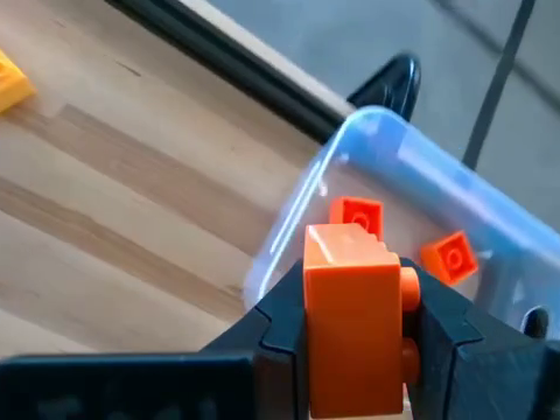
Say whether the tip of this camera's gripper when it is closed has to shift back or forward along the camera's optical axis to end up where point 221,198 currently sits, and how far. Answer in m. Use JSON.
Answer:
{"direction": "forward", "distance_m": 0.150}

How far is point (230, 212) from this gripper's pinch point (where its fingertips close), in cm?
16.0

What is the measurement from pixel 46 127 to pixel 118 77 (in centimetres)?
5.2

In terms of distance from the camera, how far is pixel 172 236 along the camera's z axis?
24.4cm

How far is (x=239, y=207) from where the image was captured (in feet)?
0.853

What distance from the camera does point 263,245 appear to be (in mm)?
261

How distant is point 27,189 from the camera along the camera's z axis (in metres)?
0.225

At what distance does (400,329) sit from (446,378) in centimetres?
1.4

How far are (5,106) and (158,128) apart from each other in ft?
0.260

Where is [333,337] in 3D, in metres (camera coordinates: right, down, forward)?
(0.011, 0.026, 0.076)

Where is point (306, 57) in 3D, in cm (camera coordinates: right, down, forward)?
(8.7, -49.5, 122.4)

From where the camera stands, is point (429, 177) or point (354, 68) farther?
point (354, 68)

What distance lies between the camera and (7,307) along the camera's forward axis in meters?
0.214

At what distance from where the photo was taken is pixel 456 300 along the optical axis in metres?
0.075

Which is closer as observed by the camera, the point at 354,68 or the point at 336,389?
the point at 336,389

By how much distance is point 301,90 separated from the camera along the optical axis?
0.871ft

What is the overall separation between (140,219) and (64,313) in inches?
2.55

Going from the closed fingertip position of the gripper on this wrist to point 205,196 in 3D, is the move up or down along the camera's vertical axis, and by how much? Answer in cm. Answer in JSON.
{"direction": "up", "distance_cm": 2.8}

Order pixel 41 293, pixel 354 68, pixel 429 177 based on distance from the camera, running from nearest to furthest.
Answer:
pixel 41 293, pixel 429 177, pixel 354 68

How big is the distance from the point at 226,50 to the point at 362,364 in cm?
23.3

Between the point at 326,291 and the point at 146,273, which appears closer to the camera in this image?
the point at 326,291

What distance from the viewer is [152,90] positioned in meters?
0.256

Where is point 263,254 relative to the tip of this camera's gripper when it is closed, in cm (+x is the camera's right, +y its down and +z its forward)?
(-3.2, 1.2, 15.2)

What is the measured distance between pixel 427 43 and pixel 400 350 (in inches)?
62.25

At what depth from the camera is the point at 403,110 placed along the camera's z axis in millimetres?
255

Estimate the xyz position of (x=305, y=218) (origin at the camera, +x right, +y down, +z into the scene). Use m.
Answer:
(0.018, 0.006, 0.269)

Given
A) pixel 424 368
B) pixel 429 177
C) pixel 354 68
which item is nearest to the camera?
pixel 424 368
